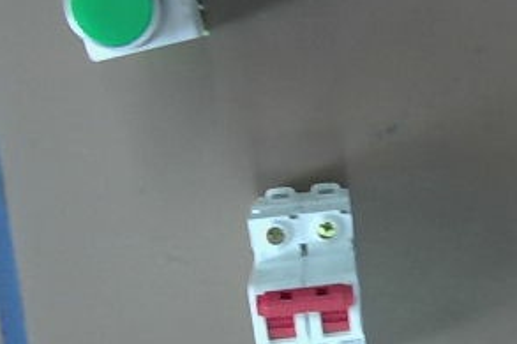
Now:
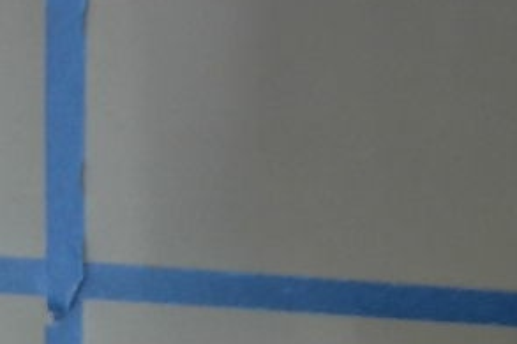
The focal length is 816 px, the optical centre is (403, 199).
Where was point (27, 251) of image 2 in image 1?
out of view
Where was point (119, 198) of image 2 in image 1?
out of view
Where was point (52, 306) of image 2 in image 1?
out of view
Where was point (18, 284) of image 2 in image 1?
out of view
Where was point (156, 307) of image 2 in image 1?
out of view
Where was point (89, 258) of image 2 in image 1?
out of view
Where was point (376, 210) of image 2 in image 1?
out of view
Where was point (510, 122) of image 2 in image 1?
out of view
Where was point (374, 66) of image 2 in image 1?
out of view
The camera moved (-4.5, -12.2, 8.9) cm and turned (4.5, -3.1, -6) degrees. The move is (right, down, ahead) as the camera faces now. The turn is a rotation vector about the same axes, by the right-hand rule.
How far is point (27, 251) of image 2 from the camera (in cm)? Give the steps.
In image 1: out of view, so can't triangulate
Depth: about 21.5 cm
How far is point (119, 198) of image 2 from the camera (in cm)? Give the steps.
In image 1: out of view, so can't triangulate
Depth: about 21.3 cm
